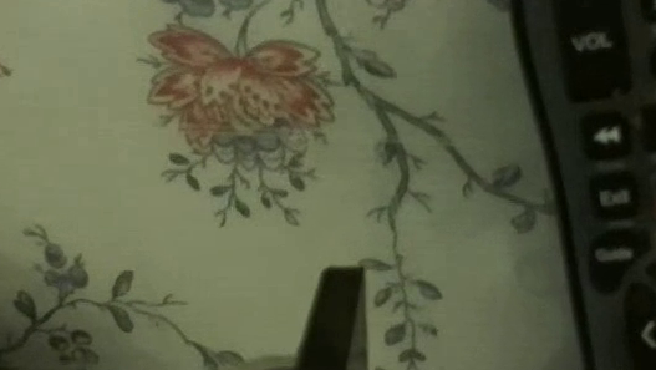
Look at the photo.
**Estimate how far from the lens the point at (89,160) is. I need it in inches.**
8.2 in

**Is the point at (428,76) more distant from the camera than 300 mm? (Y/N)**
N

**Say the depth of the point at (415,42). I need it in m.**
0.189 m

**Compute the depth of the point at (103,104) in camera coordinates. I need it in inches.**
8.0 in

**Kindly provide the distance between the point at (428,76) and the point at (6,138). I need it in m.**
0.093 m

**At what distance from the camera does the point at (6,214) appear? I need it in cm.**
21.4 cm

